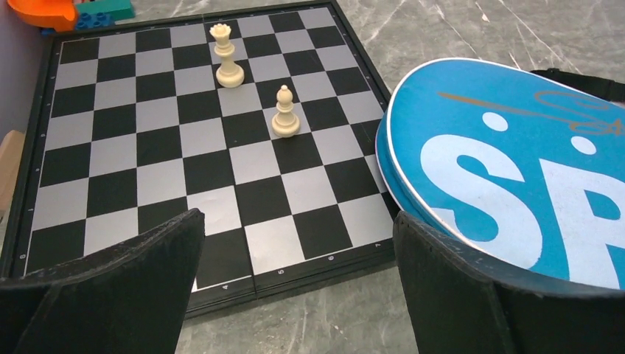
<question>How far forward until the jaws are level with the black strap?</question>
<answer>208 mm</answer>
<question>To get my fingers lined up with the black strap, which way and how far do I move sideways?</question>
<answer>right: 313 mm</answer>
